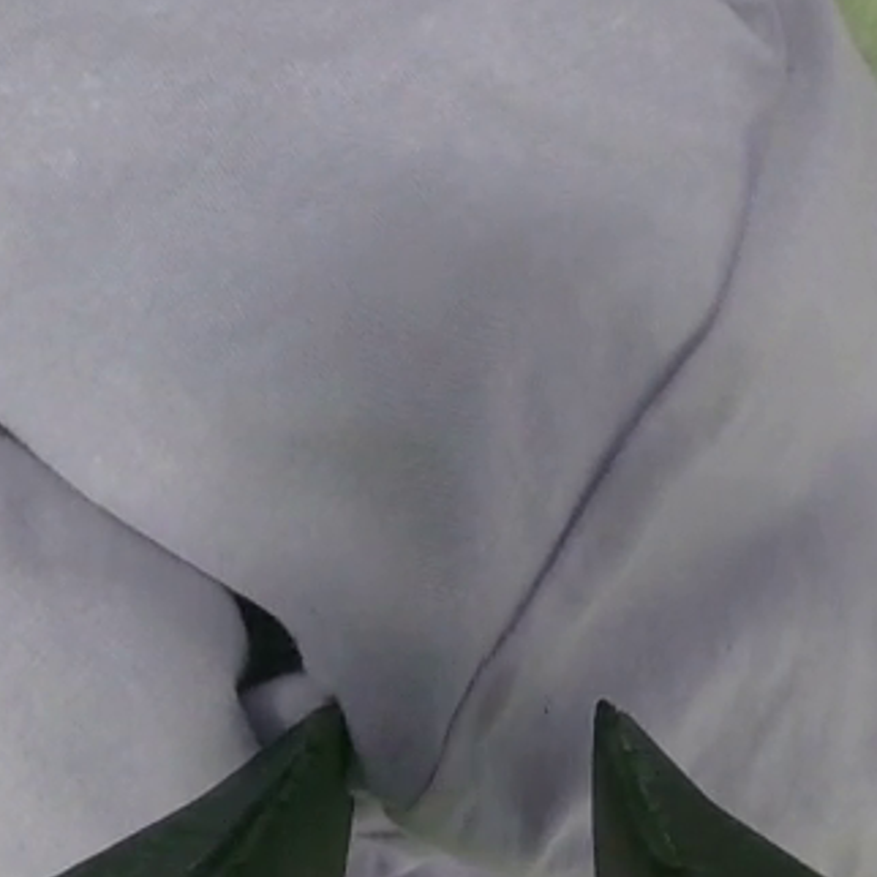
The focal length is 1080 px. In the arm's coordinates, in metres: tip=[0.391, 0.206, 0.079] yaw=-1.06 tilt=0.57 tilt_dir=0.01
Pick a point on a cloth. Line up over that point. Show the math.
Cloth: at (499, 317)
Spot straight below the gripper: (452, 702)
Gap right in the image ≈ 0.010 m
Gap up in the image ≈ 0.053 m
Image right, in the arm's axes = (cos(yaw), sin(yaw)) = (cos(-1.06), sin(-1.06)) = (0.489, -0.872)
Image up, in the arm's axes = (-sin(yaw), cos(yaw)) = (0.872, 0.489)
Move = gap right × image right + gap up × image up = 0.010 × (0.489, -0.872) + 0.053 × (0.872, 0.489) = (0.051, 0.017) m
Target = tip + move = (0.391, 0.206) + (0.051, 0.017) = (0.442, 0.223) m
Distance to move = √(0.051² + 0.017²) = 0.054 m
Lined up to begin with (within 0.02 m)? 0.054 ≥ 0.02, so no
